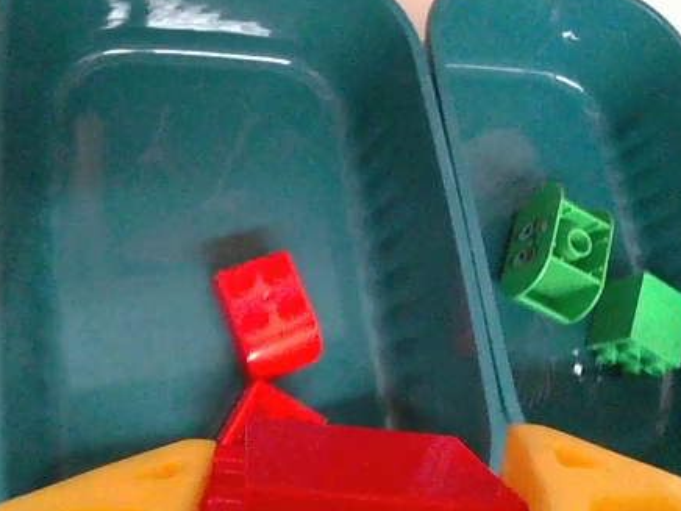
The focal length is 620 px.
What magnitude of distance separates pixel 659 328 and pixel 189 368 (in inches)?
8.80

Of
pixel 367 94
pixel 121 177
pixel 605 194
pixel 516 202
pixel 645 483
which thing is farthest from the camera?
pixel 605 194

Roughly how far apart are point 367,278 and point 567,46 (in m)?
0.18

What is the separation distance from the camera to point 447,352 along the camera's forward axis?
0.796 ft

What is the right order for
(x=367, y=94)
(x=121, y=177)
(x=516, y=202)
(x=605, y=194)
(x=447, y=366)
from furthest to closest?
(x=605, y=194) > (x=516, y=202) > (x=367, y=94) > (x=121, y=177) > (x=447, y=366)

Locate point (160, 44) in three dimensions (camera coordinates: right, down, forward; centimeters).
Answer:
(-8.2, -9.6, 27.9)

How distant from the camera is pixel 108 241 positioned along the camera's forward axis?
0.25m

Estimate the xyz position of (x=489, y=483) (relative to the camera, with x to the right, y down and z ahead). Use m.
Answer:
(0.018, 0.028, 0.075)

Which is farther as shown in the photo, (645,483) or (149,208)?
(149,208)

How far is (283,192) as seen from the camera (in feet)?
0.94

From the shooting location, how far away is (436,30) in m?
0.27

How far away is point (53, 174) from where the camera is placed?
251 mm

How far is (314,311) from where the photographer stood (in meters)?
0.28

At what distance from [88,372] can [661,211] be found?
0.985 ft

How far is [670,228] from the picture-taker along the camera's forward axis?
33.4cm

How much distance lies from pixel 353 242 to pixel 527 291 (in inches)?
3.25

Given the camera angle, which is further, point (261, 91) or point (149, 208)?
point (261, 91)

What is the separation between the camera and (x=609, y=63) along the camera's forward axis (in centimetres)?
35.0

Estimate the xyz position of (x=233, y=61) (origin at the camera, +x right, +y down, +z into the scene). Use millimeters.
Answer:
(-51, -93, 294)

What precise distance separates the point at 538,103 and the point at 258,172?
17.8 centimetres

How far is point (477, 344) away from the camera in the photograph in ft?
0.74

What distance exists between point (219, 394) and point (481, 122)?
20.3cm

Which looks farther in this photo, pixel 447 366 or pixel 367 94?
pixel 367 94
